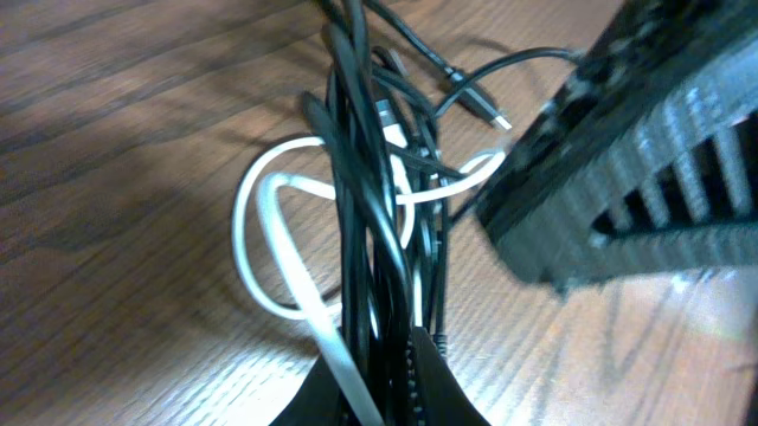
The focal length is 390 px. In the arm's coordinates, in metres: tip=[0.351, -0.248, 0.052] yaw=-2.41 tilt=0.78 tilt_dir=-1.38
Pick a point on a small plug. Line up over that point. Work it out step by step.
Small plug: at (475, 99)
Spot straight below the gripper: (377, 349)
Gap right in the image ~ 0.081 m
Gap up in the image ~ 0.111 m
Image right, in the arm's axes = (cos(yaw), sin(yaw)) = (cos(-2.41), sin(-2.41)) = (-0.744, -0.668)
Image up, in the arm's axes = (-sin(yaw), cos(yaw)) = (0.668, -0.744)
Move = gap right * image right + gap up * image up = 0.081 * (-0.744, -0.668) + 0.111 * (0.668, -0.744) = (0.014, -0.137) m
Target = tip + move = (0.351, -0.248) + (0.014, -0.137) = (0.365, -0.385) m
Distance to move = sqrt(0.014**2 + (-0.137)**2) = 0.138 m
Lined up before moving (within 0.02 m)? 0.138 >= 0.02, so no
